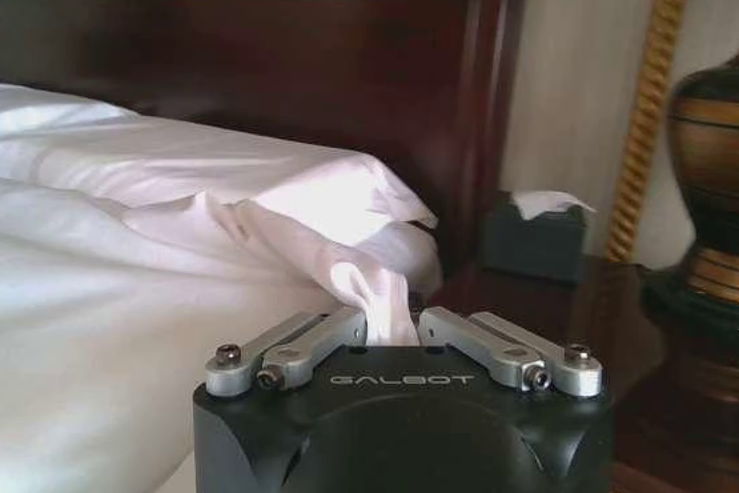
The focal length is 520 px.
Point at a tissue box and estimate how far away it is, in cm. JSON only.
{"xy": [543, 247], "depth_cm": 63.6}
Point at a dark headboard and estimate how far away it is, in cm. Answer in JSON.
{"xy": [340, 11], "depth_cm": 98.6}
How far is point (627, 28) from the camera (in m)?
0.79
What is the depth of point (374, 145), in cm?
99.7
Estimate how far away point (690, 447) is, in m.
0.39
